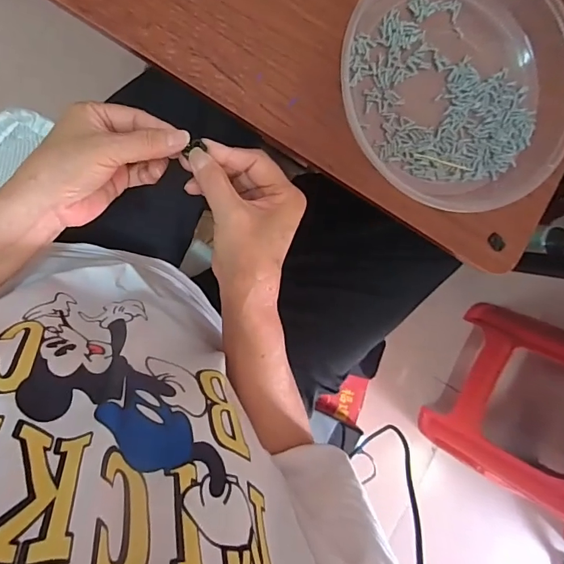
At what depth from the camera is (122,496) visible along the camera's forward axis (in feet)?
0.673

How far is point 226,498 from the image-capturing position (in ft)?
0.792

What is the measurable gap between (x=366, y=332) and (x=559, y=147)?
262 millimetres

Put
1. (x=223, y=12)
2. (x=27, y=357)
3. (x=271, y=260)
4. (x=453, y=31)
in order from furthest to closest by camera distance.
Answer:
(x=453, y=31) > (x=223, y=12) > (x=271, y=260) > (x=27, y=357)

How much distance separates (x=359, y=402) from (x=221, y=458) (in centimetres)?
61.6

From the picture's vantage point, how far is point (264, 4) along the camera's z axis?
1.227 feet

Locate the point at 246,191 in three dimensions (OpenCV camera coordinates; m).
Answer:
(-0.030, -0.072, 0.339)

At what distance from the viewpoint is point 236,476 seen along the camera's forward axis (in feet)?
0.839

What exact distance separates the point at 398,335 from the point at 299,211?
952 mm

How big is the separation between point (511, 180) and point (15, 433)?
46.1 cm

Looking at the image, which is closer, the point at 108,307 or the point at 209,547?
the point at 209,547

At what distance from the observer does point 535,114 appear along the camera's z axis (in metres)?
0.463

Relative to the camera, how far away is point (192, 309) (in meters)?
0.406

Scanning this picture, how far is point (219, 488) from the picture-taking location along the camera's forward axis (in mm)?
242

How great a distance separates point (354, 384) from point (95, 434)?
675 mm

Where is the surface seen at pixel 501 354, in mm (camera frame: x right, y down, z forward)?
(438, 139, 1009)

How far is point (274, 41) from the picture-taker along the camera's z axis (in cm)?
38.1

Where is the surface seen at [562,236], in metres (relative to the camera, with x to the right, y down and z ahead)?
(0.494, -0.090, 0.871)

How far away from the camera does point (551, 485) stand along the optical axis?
2.869 ft

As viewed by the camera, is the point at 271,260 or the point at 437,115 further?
the point at 437,115

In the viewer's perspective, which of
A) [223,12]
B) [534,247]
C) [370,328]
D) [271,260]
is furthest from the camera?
[534,247]

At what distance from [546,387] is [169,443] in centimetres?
117.3

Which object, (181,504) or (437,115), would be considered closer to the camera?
(181,504)
